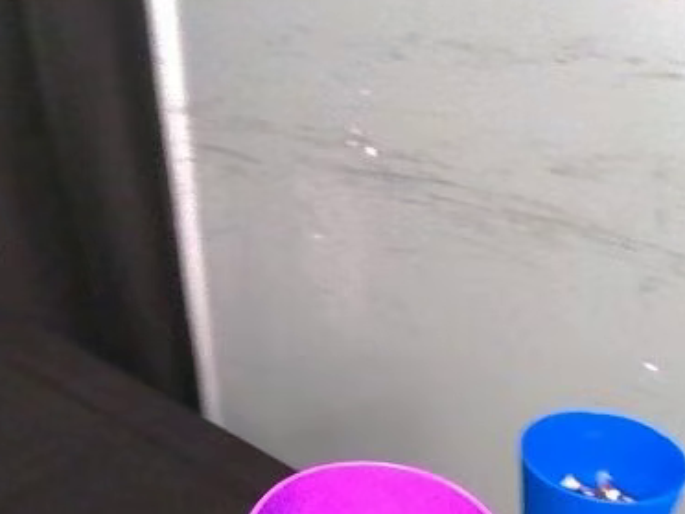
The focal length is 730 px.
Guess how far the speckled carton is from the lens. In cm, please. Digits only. Not in view.
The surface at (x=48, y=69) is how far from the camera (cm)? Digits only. 82.9
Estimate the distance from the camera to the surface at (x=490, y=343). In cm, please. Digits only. 72.7
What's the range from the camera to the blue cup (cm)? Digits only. 25.7
